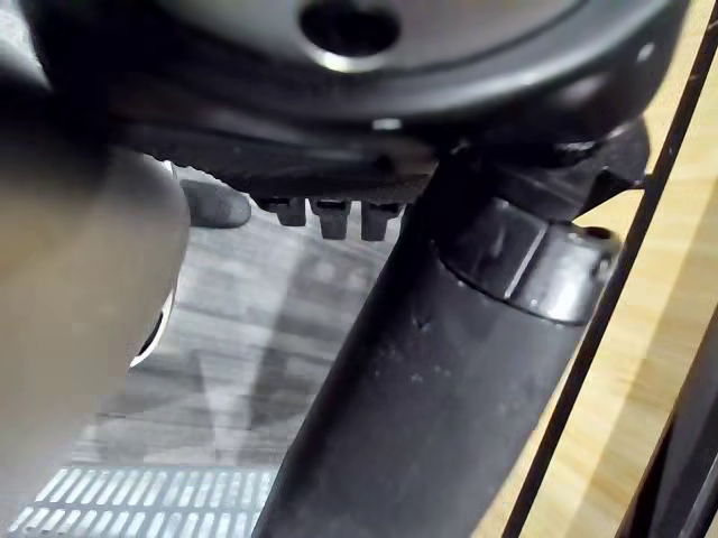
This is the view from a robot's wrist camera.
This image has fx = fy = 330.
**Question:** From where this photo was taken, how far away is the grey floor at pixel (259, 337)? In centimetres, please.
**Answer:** 65.7 centimetres

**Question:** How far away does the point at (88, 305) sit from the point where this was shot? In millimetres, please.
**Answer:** 94 millimetres

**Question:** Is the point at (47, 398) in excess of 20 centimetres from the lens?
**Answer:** no

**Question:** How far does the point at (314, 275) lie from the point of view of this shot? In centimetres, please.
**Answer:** 66.1 centimetres

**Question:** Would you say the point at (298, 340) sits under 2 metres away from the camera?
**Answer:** yes

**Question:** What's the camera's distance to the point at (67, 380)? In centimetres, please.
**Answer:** 9.9 centimetres

